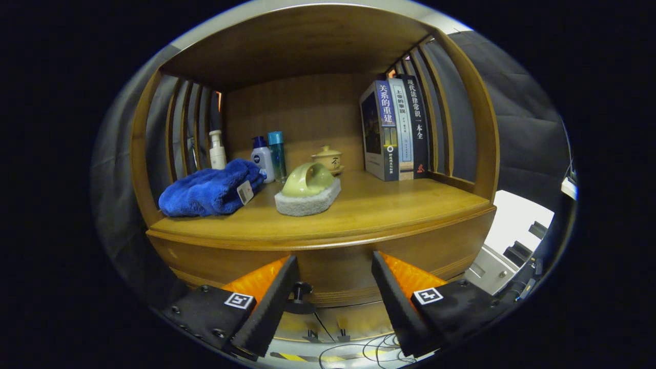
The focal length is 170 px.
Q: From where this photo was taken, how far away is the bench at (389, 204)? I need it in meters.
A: 0.21 meters
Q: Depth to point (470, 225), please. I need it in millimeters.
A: 153 millimeters
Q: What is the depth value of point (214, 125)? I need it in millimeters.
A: 380 millimeters
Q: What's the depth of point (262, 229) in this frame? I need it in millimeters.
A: 171 millimeters
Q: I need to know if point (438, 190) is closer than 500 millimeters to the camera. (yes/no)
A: yes
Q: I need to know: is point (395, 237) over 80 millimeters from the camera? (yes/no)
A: yes
